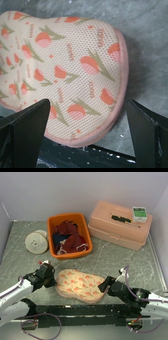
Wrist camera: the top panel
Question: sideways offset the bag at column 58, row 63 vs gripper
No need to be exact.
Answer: left: 4cm

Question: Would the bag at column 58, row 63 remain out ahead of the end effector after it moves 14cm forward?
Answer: no

